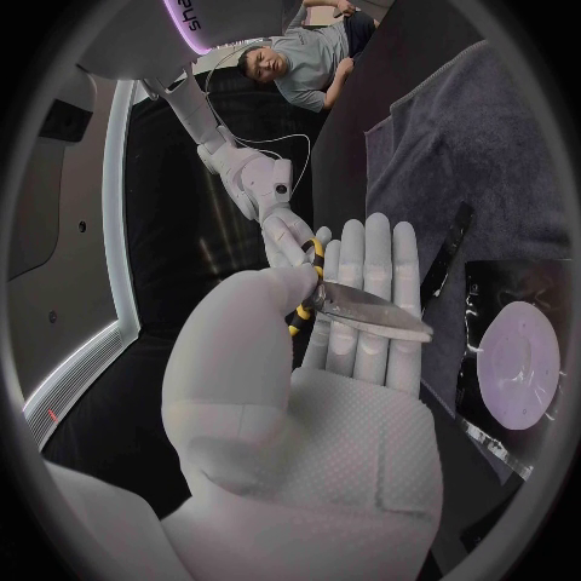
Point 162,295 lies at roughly 48.6 in from the camera.
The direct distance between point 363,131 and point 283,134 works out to 44.8 in.
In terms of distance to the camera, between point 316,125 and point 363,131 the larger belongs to point 316,125.
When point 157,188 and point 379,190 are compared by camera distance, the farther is point 157,188.
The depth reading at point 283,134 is 42.2 in.
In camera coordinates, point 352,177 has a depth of 12.3 in.
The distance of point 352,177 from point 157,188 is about 57.3 in.
